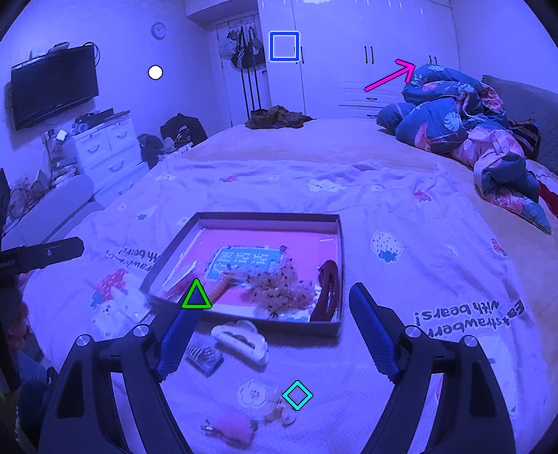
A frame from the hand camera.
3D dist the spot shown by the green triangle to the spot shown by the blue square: 278 cm.
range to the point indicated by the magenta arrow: 168 cm.
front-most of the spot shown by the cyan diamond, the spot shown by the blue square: The spot shown by the cyan diamond.
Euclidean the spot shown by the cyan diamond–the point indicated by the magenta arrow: 289 cm.
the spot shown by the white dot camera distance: 173 cm.
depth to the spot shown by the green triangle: 10 cm.
